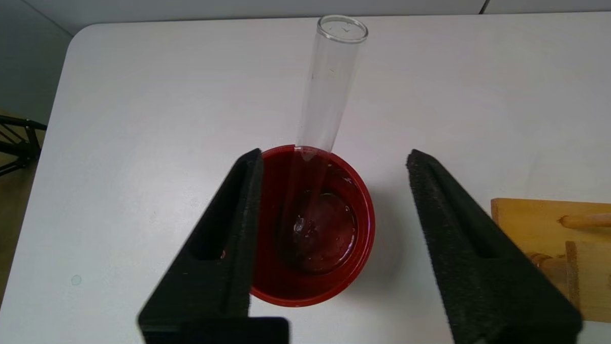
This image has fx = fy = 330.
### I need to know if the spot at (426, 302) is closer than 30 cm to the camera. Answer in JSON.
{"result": true}

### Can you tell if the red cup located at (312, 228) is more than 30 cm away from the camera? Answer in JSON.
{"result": false}

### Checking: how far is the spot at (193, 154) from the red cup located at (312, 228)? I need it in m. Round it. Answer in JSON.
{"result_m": 0.12}

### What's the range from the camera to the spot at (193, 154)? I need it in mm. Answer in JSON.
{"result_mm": 288}

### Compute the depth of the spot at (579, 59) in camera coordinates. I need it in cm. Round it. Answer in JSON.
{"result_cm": 26}

